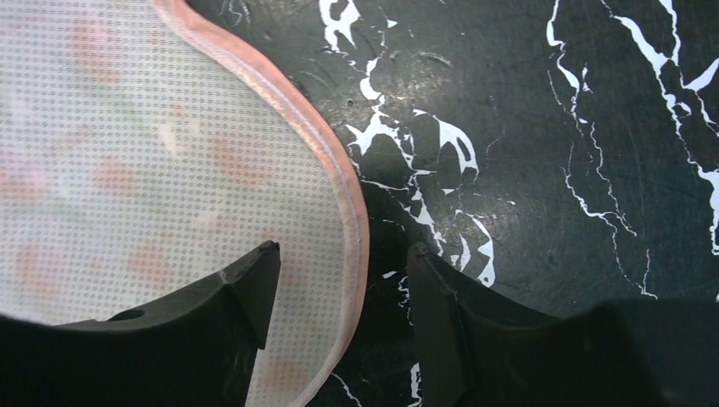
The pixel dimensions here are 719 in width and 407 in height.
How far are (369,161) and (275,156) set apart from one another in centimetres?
4.1

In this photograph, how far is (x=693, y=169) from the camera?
15.8cm

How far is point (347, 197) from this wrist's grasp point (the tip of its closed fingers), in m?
0.02

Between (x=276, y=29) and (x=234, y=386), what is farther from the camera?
(x=276, y=29)

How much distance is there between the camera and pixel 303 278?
0.17m

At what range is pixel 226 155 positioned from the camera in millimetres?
163

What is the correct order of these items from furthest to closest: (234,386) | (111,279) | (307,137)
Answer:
(111,279)
(307,137)
(234,386)

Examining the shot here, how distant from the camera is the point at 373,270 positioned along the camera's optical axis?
0.17 m

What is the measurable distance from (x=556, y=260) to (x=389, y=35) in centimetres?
12.4

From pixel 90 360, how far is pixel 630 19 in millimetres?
204

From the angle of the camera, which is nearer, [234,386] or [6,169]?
[234,386]

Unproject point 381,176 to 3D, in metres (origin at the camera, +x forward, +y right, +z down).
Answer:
(0.162, 0.009, -0.013)

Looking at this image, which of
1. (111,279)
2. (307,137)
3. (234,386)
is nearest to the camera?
(234,386)

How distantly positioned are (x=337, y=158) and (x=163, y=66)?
0.283 ft

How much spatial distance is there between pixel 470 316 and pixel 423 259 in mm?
48

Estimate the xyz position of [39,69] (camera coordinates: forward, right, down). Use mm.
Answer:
(160, -141, -60)

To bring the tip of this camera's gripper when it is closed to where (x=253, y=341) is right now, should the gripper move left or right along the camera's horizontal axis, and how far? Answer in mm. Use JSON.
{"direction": "left", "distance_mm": 24}

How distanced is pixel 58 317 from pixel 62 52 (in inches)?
4.76

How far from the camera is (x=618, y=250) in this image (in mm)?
164

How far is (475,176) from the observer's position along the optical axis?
16.1 cm

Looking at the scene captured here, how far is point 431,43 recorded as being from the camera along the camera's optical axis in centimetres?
15.4

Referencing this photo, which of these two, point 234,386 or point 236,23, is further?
point 236,23

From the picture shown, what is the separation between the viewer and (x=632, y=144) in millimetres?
157

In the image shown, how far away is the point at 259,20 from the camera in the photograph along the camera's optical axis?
0.508 ft

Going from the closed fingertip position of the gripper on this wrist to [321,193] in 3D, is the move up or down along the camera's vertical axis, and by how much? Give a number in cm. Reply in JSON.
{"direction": "up", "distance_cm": 2.4}

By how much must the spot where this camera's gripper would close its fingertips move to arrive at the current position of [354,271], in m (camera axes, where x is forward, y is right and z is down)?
(0.013, 0.005, 0.011)

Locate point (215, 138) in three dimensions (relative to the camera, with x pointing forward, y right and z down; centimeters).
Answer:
(16.2, -6.4, -3.0)
